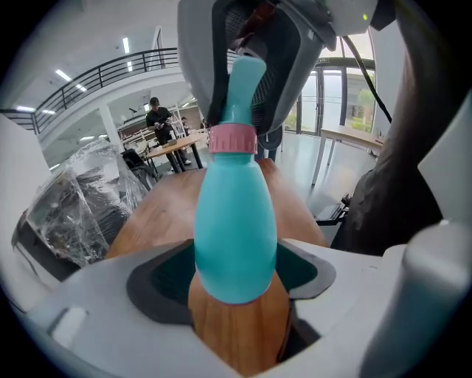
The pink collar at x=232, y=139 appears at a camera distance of 0.07 m.
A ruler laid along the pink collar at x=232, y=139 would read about 0.03 m.
